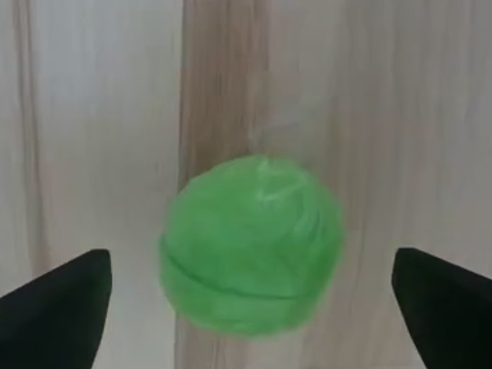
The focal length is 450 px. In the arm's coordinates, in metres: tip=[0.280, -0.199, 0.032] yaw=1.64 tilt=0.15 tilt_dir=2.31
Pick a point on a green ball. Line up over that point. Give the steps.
Green ball: pixel (251, 246)
Where the gripper would land: (257, 272)
Gap right in the image ≈ -0.002 m
Gap up in the image ≈ 0.008 m
Image right, in the arm's axes = (cos(yaw), sin(yaw)) = (cos(1.64), sin(1.64)) = (-0.069, 0.998)
Image up, in the arm's axes = (-sin(yaw), cos(yaw)) = (-0.998, -0.069)
Move = gap right · image right + gap up · image up = -0.002 · (-0.069, 0.998) + 0.008 · (-0.998, -0.069) = (-0.008, -0.003) m
Target = tip + move = (0.280, -0.199) + (-0.008, -0.003) = (0.272, -0.202) m
Length of the move = √((-0.008)² + (-0.003)²) = 0.009 m
Already lined up (within 0.02 m)? 0.009 < 0.02, so yes
